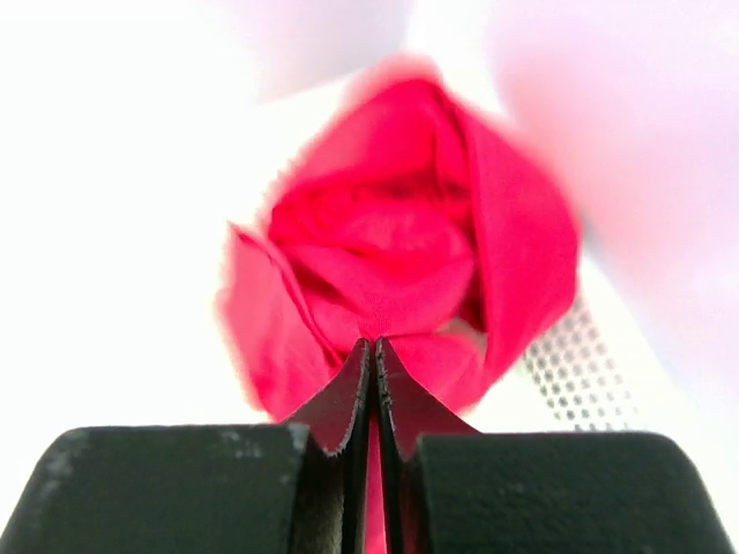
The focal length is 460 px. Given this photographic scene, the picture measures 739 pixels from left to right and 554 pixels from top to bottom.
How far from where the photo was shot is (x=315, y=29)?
26.6cm

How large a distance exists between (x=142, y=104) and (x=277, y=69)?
82mm

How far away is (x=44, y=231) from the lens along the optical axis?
0.305 m

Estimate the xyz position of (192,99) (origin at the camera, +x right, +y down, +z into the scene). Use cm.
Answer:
(-11.1, -10.9, 26.7)

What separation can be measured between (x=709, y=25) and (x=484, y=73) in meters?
0.138

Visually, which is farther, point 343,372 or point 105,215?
point 105,215

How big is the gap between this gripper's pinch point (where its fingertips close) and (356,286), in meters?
0.085

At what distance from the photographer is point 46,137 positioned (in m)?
0.240

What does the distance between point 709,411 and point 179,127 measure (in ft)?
1.161

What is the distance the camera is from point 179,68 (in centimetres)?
24.4

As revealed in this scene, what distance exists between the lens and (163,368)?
0.325 m

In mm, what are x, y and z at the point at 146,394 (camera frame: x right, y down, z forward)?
(-165, 78, 320)

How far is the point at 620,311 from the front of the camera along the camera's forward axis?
10.55 inches

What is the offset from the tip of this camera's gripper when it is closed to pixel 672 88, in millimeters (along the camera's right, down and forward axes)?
(121, -98, 34)

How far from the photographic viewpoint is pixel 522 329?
10.10 inches

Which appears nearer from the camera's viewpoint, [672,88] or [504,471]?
[504,471]

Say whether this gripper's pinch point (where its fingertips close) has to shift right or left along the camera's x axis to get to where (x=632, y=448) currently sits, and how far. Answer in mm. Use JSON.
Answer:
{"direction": "right", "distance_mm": 20}

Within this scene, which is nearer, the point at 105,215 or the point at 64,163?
the point at 64,163

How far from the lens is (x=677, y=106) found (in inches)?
7.29

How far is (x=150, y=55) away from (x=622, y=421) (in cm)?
34.3

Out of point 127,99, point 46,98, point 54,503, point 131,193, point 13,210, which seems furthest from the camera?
point 131,193

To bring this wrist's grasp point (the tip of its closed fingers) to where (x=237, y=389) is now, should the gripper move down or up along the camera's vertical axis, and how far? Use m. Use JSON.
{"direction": "down", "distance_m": 0.058}

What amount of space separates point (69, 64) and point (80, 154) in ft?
0.205

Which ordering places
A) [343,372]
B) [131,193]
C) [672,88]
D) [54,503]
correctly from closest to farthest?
[54,503] → [343,372] → [672,88] → [131,193]

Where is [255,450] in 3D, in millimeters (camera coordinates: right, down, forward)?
(-9, 12, 33)

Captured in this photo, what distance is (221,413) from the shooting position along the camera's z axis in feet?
1.061
